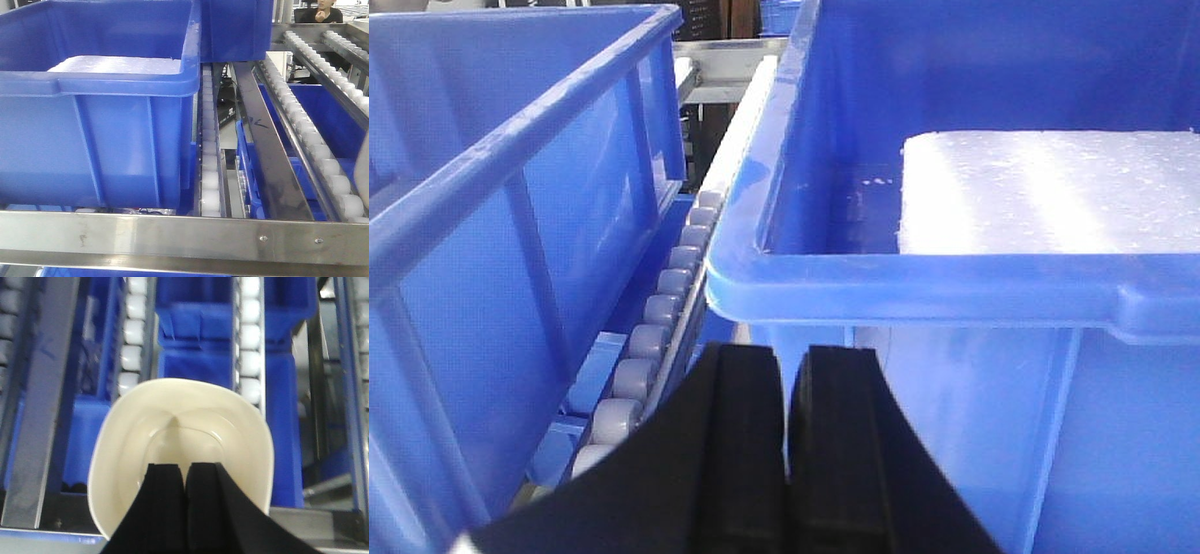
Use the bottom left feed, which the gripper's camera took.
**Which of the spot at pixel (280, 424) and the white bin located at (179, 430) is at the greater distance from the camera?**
spot at pixel (280, 424)

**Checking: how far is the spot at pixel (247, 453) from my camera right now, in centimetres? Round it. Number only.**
24

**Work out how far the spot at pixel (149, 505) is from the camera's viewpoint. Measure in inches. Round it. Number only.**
3

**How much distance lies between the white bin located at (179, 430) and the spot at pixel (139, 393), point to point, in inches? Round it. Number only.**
3

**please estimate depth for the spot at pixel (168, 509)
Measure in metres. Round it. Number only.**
0.09

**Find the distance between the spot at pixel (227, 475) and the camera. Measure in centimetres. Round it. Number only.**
10

